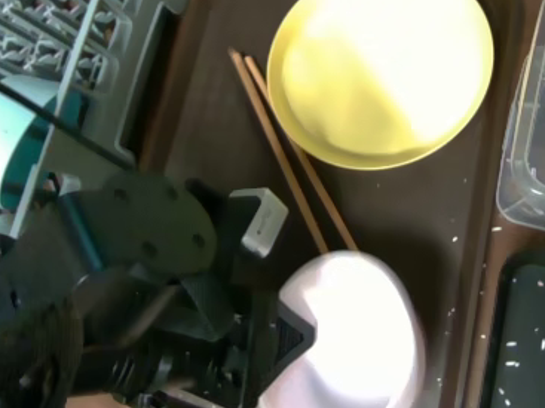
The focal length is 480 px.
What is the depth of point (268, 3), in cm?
46.3
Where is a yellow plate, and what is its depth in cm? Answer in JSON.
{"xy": [380, 61], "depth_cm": 41.1}
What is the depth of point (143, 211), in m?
0.204
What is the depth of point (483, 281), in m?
0.343
